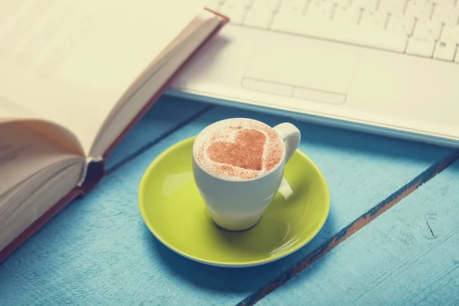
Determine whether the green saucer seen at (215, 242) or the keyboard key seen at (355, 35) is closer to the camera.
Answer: Should be the green saucer.
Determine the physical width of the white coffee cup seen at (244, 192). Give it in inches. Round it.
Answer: About 3 inches, judging by the image.
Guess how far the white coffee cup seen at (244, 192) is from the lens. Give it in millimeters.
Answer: 506 millimeters.
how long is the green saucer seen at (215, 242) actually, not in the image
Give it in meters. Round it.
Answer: Approximately 0.13 meters.
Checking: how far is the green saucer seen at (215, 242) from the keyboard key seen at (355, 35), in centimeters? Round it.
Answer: Around 23 centimeters, point to point.
